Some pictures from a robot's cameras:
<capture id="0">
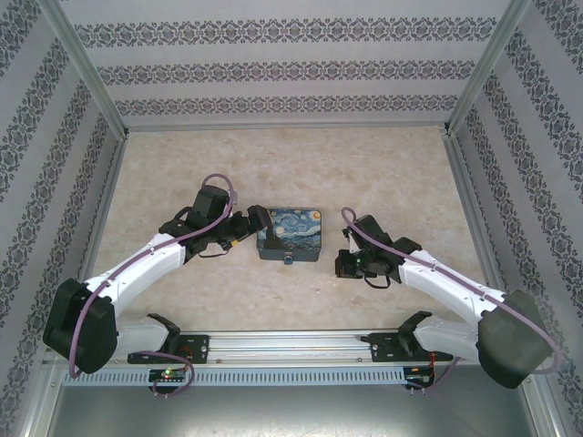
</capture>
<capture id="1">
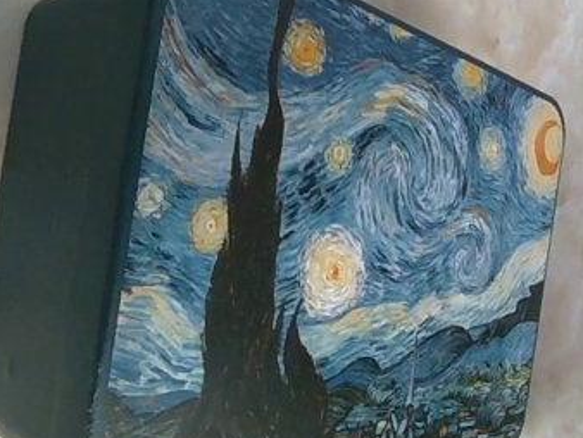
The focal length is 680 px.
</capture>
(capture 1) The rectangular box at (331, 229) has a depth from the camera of 168 mm.
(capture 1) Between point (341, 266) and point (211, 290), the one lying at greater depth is point (341, 266).
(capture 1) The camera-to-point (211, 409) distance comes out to 148 mm.
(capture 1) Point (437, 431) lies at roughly 207 mm from the camera.
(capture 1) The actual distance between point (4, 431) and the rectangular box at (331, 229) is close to 95 mm.
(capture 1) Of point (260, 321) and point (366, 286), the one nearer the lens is point (260, 321).
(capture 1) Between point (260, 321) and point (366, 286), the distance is 36 mm.
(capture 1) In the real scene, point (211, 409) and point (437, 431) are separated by 89 mm, point to point.
